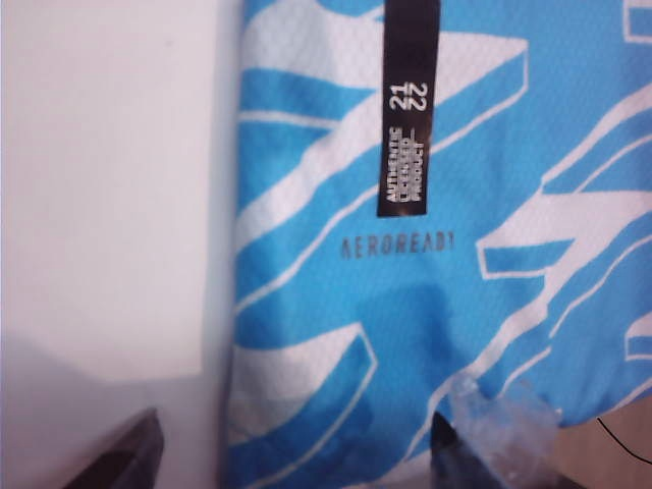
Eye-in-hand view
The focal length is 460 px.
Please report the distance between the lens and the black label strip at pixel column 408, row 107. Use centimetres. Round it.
Estimated at 11 centimetres.
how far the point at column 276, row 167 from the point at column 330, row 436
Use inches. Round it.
Close to 3 inches.
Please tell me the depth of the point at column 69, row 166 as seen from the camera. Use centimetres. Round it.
About 9 centimetres from the camera.
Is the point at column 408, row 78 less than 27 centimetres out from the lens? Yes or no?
Yes.
